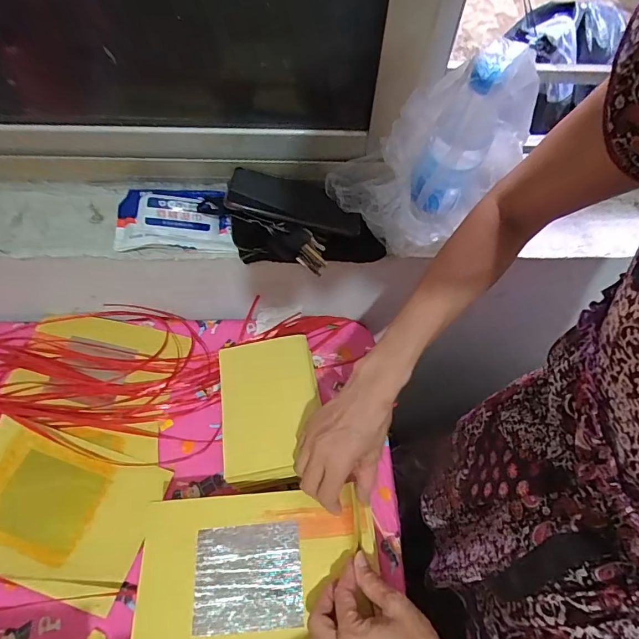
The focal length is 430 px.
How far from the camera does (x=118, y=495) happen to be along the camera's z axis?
52.6 cm

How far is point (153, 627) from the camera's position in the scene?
1.325ft

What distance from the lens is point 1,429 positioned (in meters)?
0.545

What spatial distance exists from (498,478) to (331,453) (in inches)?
6.47

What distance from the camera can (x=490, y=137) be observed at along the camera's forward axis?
16.69 inches

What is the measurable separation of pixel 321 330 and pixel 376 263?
0.141 meters

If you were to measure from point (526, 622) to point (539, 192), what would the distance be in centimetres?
38.5

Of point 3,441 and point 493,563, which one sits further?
point 3,441

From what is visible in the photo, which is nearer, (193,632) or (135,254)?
(193,632)

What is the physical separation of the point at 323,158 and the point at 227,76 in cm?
54.0

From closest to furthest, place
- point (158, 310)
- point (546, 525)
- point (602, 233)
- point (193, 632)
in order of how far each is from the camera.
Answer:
1. point (546, 525)
2. point (193, 632)
3. point (602, 233)
4. point (158, 310)

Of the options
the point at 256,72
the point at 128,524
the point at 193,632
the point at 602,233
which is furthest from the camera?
the point at 256,72

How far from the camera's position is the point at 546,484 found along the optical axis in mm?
364

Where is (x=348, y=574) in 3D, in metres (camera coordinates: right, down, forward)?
(0.027, 0.239, 0.404)

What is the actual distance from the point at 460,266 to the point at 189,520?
377 millimetres

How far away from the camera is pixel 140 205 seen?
1.810 ft

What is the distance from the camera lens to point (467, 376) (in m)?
0.926

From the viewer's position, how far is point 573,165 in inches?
12.71

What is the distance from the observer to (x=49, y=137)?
1.758ft

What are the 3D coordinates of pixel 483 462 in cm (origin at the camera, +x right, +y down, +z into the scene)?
(17.3, 15.1, 45.6)

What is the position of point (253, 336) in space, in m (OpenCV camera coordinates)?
(-0.096, 0.025, 0.628)

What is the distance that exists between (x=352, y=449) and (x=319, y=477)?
45mm
